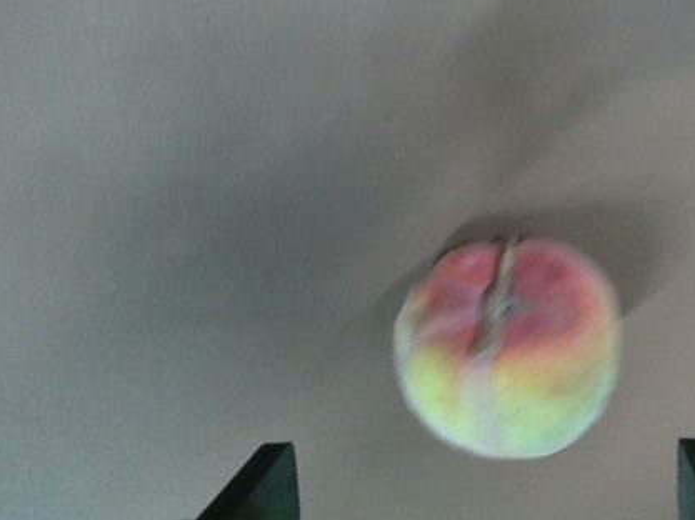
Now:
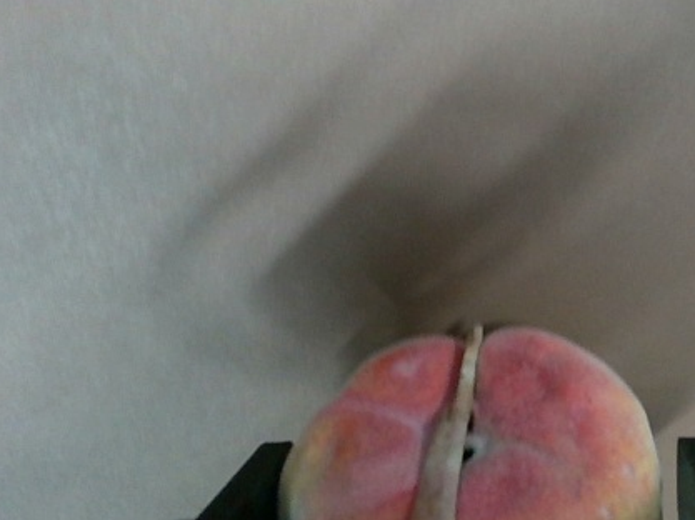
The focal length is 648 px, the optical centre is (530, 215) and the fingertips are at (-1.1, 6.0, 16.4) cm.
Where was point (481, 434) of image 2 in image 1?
[515, 297]
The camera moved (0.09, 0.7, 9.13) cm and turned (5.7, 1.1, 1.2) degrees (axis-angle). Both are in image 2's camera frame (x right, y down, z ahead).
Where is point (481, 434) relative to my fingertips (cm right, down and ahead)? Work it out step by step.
Match in image 1: (515, 297)
Lens distortion: small
Corrected for the turn = (515, 297) rotated by (-5.7, -1.1, -1.2) degrees = (505, 364)
Disparity in y = 364 - 434 = -70 px
Pixels from centre = 364 - 215 = 149 px
Depth = (focal length * move down - pixels from centre * move ahead) / disparity = (648 * 0.7 - 149 * 9.13) / (-70) = (453.6 - 1360.37) / (-70) = -906.77 / (-70) = 13.0 cm
Right of the camera = (x - centre x) * depth / focal length = (481 - 530) * 13.0 / 648 = -1.0 cm
Down from the camera = (y - centre y) * depth / focal length = (434 - 215) * 13.0 / 648 = 4.4 cm
From the fingertips = (right, down, depth) - fingertips = (-1.0, 4.4, 13.0) - (-1.1, 6.0, 16.4) = (0.1, -1.6, -3.4) cm
Would the fingertips close on that exact spot? no
